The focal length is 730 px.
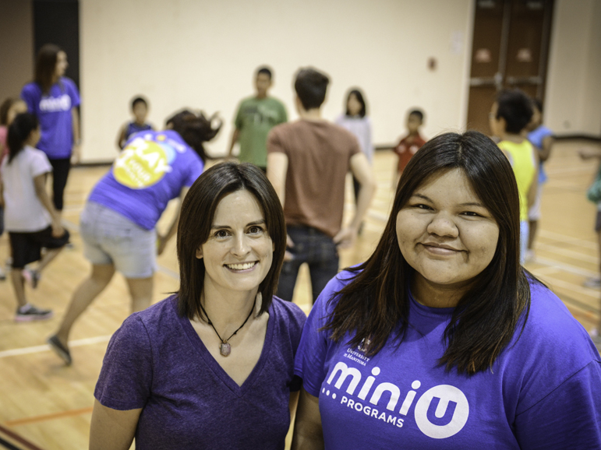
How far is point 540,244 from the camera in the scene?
330 inches

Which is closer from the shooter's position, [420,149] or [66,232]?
[420,149]

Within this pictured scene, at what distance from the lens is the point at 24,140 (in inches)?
195

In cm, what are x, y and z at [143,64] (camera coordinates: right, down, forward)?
(-267, -273, 1234)

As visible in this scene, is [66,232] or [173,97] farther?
[173,97]

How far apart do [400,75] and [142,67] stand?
562 cm

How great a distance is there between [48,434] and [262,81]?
457cm

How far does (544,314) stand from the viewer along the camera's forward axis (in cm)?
147

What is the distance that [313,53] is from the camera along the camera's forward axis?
14158 millimetres

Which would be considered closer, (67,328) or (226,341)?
(226,341)

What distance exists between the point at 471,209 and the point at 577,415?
1.43ft

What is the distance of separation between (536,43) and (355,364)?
56.1 ft

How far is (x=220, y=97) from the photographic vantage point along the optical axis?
43.8 feet

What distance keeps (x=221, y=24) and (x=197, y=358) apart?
12.0 m

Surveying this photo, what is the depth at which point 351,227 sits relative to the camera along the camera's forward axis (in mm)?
4177

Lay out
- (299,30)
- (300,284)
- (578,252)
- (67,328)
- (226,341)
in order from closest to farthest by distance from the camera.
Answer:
(226,341) < (67,328) < (300,284) < (578,252) < (299,30)

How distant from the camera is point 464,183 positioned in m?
1.50

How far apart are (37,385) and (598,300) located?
4.63 meters

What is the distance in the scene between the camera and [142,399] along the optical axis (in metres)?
1.68

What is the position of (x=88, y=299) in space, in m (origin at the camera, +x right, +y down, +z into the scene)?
(-1.22, 0.43, 4.14)

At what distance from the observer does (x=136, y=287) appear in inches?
160

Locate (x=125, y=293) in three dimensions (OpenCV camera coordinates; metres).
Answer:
(-1.47, 0.57, 6.07)

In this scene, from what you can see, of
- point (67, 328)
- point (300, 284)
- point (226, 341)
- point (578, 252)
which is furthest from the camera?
point (578, 252)
